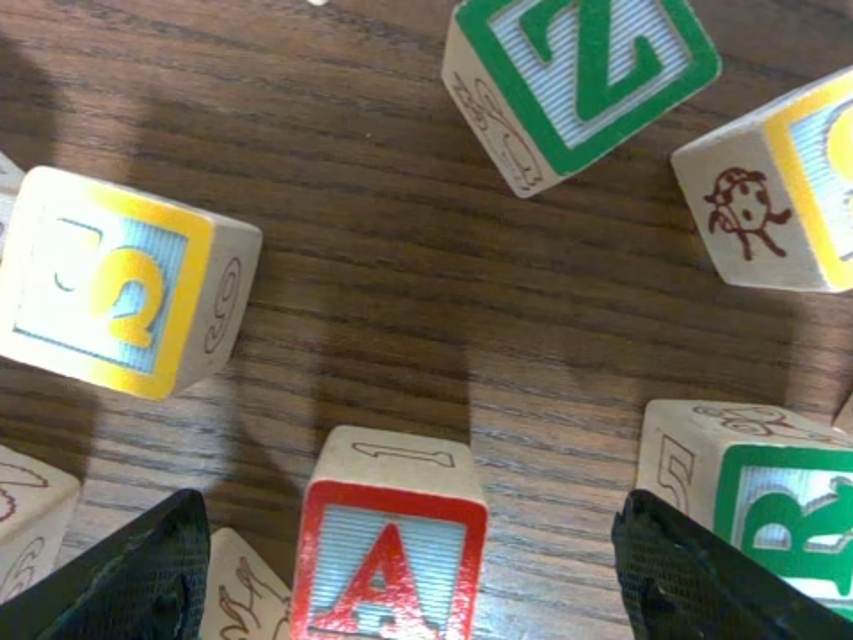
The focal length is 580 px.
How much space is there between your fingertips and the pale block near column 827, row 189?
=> roughly 8 cm
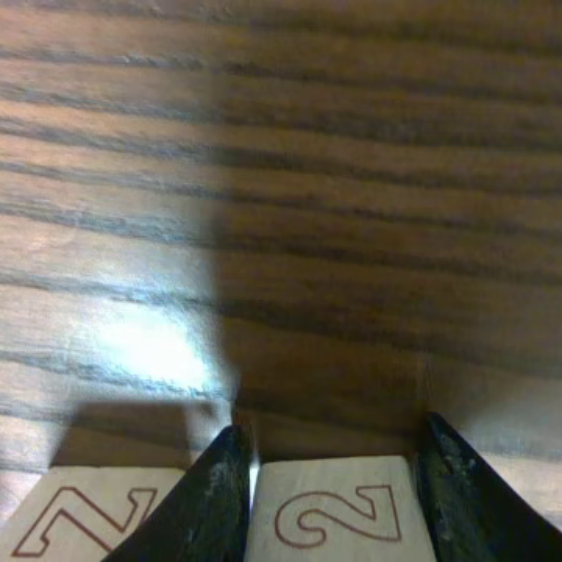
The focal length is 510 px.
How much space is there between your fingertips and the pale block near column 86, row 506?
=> roughly 4 cm
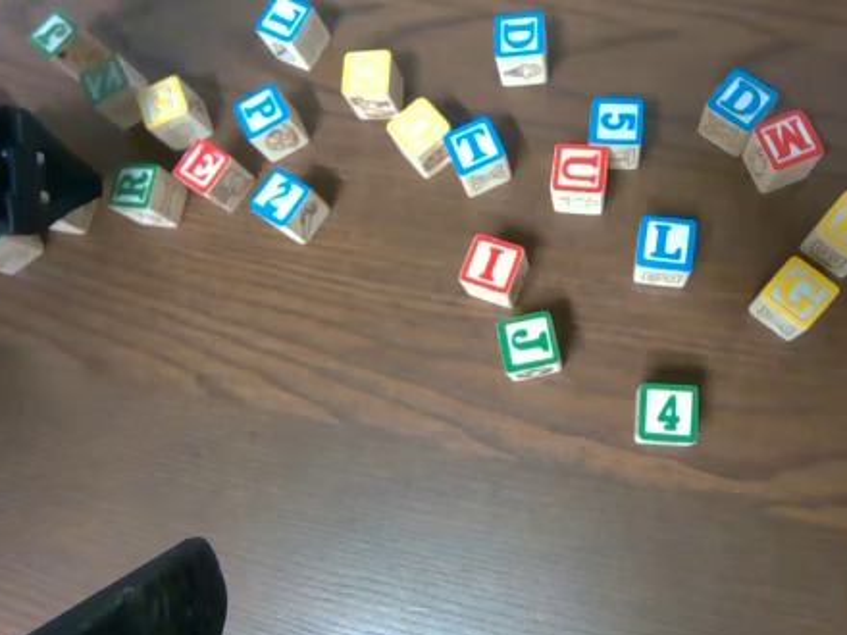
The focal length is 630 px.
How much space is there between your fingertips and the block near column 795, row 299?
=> roughly 28 cm
